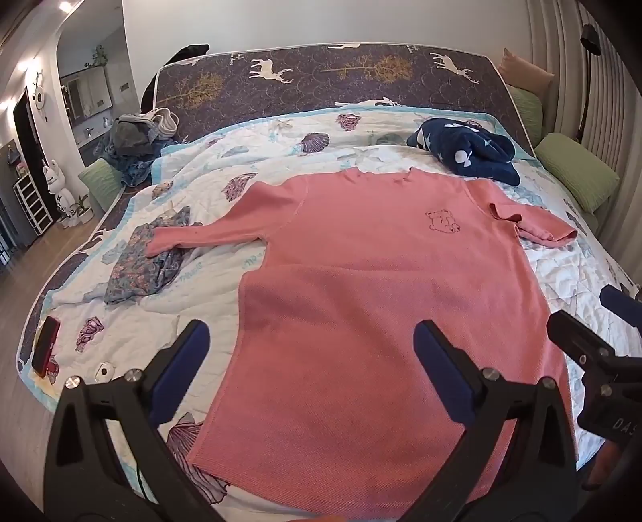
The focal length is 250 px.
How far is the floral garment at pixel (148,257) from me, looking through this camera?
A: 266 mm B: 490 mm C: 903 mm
B

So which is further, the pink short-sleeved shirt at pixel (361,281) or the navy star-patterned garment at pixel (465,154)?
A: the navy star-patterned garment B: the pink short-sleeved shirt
A

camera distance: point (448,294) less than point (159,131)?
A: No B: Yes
B

